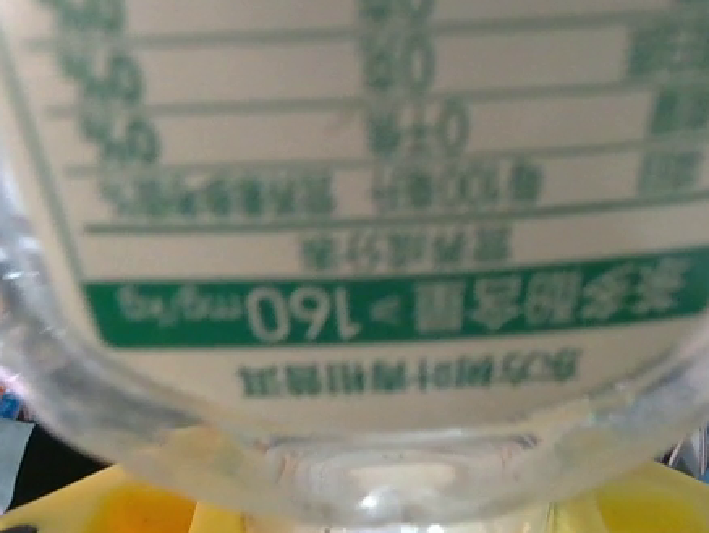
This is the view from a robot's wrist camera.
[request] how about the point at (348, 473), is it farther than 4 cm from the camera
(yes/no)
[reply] yes
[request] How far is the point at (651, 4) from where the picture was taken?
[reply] about 3.9 cm
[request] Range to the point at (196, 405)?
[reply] about 6.1 cm
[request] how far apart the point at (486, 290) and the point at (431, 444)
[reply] about 1.8 cm
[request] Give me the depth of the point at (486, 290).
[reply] about 5.3 cm
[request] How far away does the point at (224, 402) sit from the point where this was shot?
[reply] about 6.0 cm
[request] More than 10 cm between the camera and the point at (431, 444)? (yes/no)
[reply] no
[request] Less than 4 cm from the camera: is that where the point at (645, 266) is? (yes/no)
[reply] no
